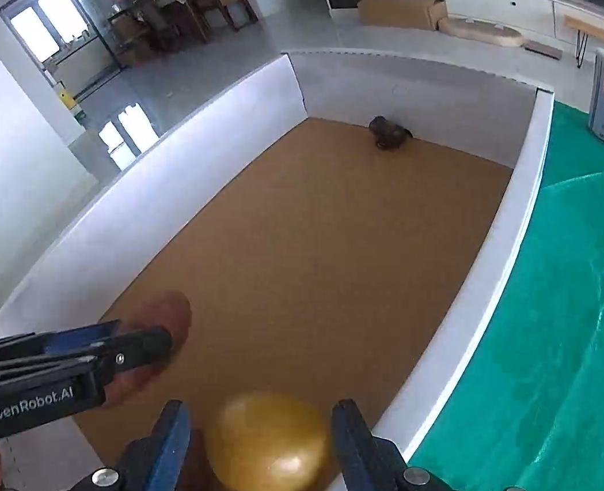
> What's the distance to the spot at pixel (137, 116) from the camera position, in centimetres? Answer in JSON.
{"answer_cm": 245.0}
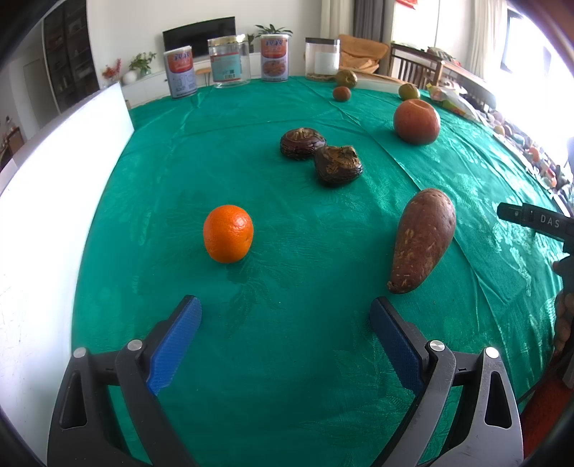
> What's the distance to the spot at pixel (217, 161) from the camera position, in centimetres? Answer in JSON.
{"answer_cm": 20.2}
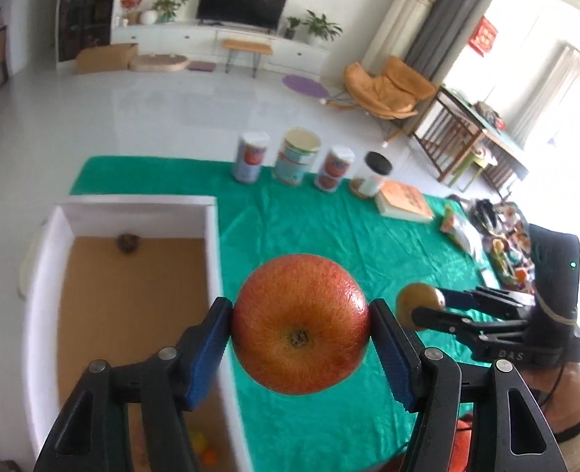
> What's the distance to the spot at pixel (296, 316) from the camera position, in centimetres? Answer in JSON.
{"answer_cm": 9.5}
